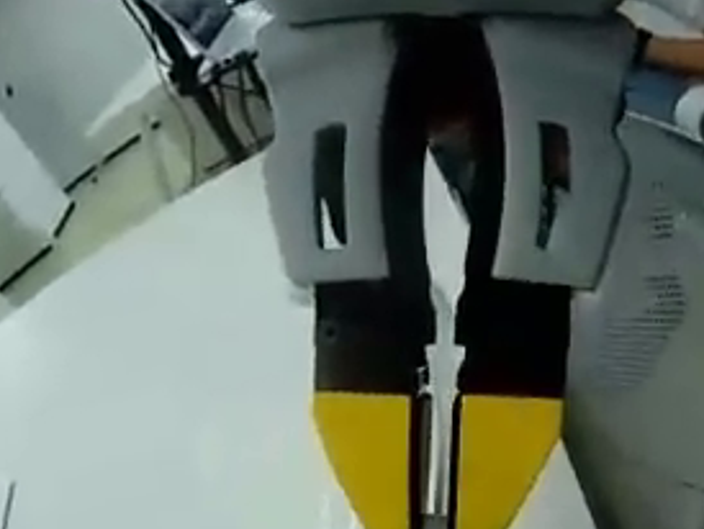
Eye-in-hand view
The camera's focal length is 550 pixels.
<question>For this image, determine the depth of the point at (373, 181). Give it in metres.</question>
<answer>The distance from the camera to the point at (373, 181) is 0.116 metres.</answer>
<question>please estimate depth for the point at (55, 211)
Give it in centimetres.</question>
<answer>The estimated depth of the point at (55, 211) from the camera is 376.8 centimetres.</answer>
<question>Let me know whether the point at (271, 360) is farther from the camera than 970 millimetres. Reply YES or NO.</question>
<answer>NO</answer>
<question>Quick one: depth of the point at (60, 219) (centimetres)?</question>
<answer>From the lens, the point at (60, 219) is about 379.1 centimetres away.</answer>
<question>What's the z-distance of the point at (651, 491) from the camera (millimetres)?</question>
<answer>The camera is separated from the point at (651, 491) by 238 millimetres.</answer>
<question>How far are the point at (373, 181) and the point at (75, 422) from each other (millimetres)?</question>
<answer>Measured point to point, the point at (373, 181) and the point at (75, 422) are 567 millimetres apart.</answer>
